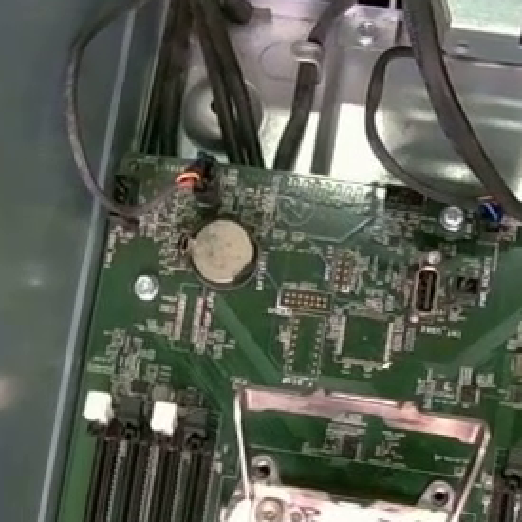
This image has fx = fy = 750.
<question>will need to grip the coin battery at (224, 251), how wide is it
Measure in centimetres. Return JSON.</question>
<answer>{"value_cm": 2.2}</answer>
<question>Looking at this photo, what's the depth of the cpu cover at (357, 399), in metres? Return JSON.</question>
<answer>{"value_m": 0.233}</answer>
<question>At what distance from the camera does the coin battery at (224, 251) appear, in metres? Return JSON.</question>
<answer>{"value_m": 0.237}</answer>
